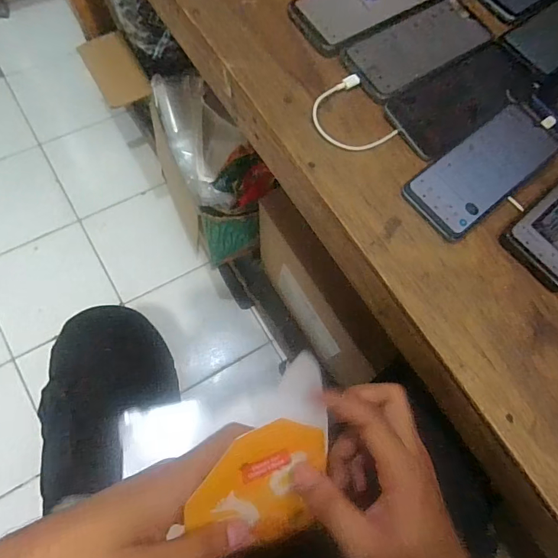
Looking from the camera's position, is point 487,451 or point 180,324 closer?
point 487,451

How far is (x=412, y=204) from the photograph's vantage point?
1.278 feet

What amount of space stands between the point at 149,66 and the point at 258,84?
77.4 centimetres

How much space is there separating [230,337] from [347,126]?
819 millimetres

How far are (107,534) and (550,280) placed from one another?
39.1cm

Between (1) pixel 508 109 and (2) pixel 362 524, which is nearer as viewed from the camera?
(2) pixel 362 524

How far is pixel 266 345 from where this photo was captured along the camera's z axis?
112.7 cm

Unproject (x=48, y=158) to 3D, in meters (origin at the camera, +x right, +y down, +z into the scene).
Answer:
(-0.693, -0.361, 1.313)

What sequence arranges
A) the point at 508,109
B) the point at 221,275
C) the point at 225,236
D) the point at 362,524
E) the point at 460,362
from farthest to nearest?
the point at 221,275 > the point at 225,236 > the point at 508,109 > the point at 460,362 > the point at 362,524

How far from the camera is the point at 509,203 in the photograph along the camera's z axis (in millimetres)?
392

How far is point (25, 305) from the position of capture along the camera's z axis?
1143 millimetres

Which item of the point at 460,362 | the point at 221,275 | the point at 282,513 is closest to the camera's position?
the point at 282,513

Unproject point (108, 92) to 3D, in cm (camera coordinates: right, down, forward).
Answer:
(-37.6, -41.1, 96.6)

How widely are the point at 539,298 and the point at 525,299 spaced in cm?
1.4

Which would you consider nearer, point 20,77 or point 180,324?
point 180,324

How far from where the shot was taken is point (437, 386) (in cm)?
36.7

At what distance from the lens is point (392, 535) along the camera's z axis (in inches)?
8.96

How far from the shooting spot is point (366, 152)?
41.6 centimetres

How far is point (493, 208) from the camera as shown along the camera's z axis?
0.389 m

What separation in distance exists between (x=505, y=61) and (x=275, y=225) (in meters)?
0.424

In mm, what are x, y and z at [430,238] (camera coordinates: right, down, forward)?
(145, -37, 378)

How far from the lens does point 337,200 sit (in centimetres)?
39.2

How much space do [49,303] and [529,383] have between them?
116.9 centimetres
